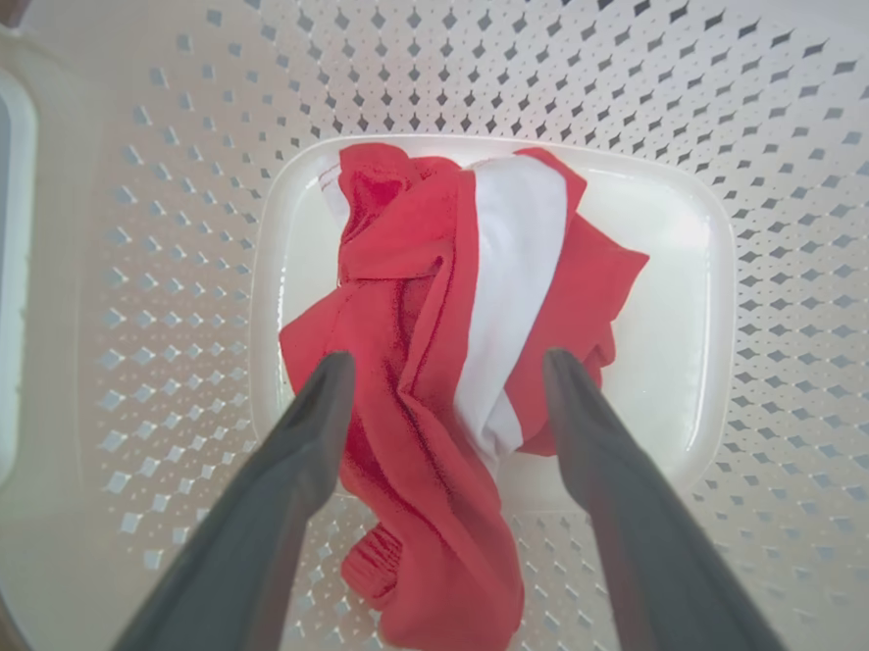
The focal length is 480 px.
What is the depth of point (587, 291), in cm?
18.9
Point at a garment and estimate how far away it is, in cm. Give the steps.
Location: (423, 320)
Opposite edges: (357, 593), (511, 155)
Span in pixels = √((511 − 357)² + (593 − 155)²) = 464 px
Physical span ≈ 17.2 cm
Depth = focal length × physical span ÷ span in pixels = 480 × 17.2 ÷ 464 = 17.8 cm
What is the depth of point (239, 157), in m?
0.214
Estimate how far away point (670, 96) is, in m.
0.205
